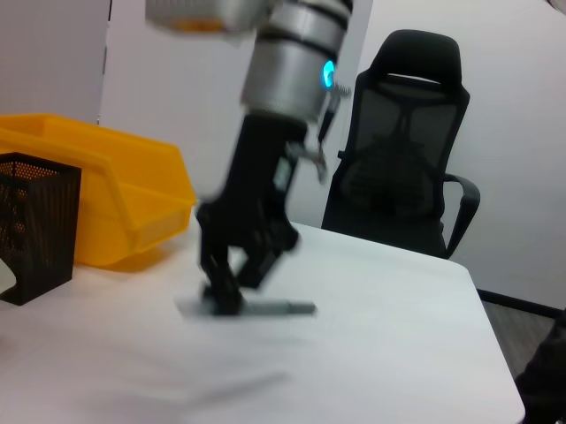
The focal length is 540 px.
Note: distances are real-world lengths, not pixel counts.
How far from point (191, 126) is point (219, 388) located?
0.567 metres

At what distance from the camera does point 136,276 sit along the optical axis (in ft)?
1.799

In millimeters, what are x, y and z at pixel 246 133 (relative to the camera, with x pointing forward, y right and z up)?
(378, -22, 57)

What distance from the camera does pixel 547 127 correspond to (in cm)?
253.9

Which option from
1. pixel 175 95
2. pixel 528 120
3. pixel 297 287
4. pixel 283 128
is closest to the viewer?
pixel 283 128

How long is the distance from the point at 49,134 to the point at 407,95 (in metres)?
1.842

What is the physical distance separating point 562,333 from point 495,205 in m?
1.442

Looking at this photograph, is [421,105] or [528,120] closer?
[421,105]

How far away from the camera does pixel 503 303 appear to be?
2806 mm

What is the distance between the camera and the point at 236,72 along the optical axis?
2.802 feet

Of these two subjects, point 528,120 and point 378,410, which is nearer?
point 378,410

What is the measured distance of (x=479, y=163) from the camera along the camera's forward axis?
8.580 ft

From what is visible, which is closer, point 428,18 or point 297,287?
point 297,287

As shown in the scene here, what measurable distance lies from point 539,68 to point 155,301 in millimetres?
2472

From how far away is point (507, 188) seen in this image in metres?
2.635

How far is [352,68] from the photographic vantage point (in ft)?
2.759

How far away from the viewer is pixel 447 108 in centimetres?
224.4

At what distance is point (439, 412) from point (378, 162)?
1956 millimetres

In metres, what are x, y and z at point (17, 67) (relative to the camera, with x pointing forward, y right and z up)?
(0.682, -0.326, 0.185)

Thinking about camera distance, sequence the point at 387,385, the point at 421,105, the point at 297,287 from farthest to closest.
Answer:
the point at 421,105 > the point at 297,287 > the point at 387,385

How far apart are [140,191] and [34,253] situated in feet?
0.668

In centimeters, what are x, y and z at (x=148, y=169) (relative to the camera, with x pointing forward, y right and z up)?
(63.6, -15.2, 5.3)

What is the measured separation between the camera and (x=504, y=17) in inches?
95.45
